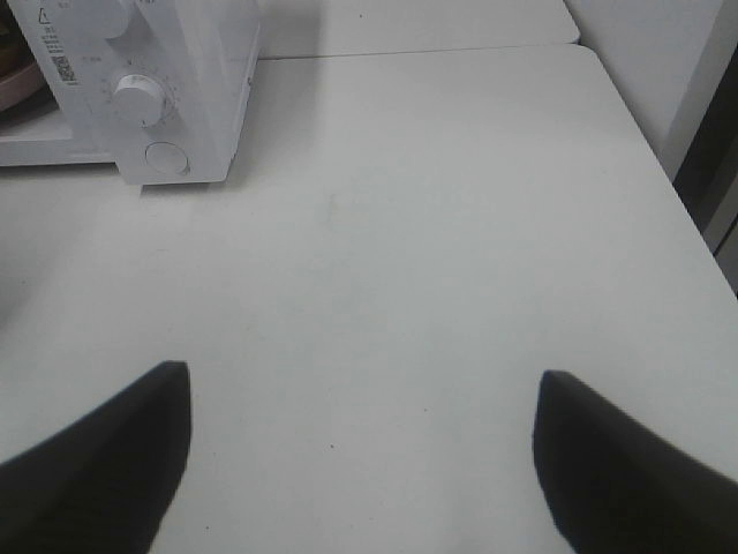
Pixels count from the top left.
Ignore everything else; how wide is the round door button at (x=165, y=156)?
3.5 cm
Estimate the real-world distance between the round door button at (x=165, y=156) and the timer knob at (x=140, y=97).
6.9 cm
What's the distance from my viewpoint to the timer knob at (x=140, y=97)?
44.3 cm
